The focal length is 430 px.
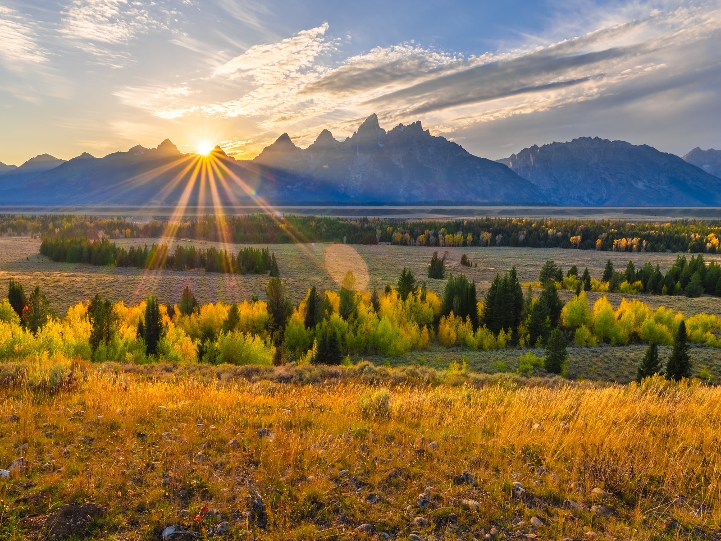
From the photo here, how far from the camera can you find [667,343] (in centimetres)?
3873

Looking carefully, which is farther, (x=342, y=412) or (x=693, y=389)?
(x=693, y=389)

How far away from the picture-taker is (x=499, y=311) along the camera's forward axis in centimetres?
4193

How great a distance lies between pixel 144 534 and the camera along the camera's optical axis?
18.9 feet

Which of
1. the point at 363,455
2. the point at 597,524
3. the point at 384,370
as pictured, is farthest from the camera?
the point at 384,370

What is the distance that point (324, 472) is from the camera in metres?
7.35

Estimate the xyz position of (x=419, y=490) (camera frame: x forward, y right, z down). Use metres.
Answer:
(7.02, 0.97, 3.62)

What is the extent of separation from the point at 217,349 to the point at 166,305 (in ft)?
70.7

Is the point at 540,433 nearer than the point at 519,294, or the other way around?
the point at 540,433

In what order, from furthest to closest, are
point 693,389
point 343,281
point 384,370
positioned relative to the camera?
point 343,281 → point 384,370 → point 693,389

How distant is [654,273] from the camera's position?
6656 cm

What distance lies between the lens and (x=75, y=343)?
26.1m

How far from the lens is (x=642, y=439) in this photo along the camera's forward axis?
29.2 ft

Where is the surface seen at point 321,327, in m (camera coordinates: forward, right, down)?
(34.58, -3.16, 4.68)

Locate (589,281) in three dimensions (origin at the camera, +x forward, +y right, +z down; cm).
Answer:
(6671, 3576, 184)

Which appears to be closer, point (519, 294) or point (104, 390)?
point (104, 390)

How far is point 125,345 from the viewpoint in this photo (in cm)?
2792

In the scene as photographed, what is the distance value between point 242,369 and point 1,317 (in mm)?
25934

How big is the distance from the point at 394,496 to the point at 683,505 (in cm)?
456

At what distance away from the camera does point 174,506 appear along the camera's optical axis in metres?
6.28

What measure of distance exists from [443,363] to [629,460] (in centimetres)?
2489

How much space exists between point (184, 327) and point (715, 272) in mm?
78704

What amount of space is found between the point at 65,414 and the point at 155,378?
7.33 meters
